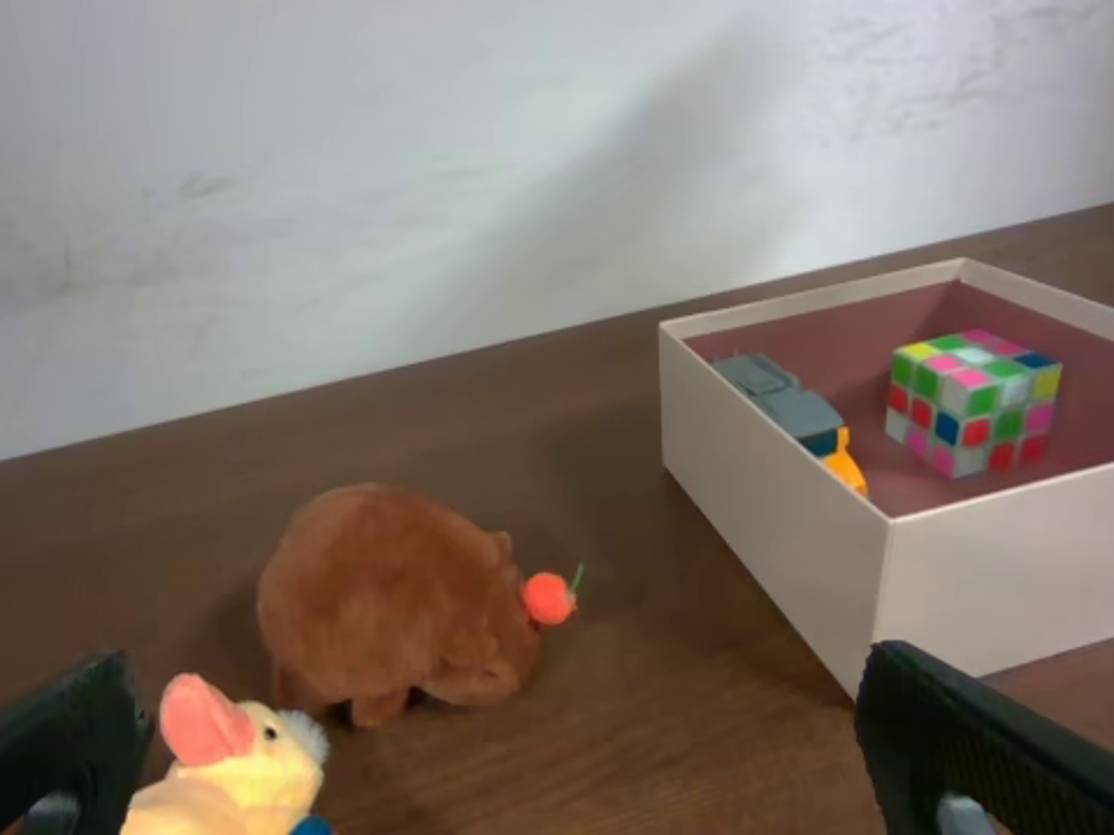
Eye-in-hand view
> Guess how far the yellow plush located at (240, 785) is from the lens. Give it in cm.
I'd say 24.1 cm.
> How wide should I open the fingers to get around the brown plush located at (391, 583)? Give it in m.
0.104 m wide.
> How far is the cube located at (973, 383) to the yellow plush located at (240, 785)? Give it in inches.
About 14.7 in, straight-line.
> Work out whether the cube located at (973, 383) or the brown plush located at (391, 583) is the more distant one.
I'd go with the cube.
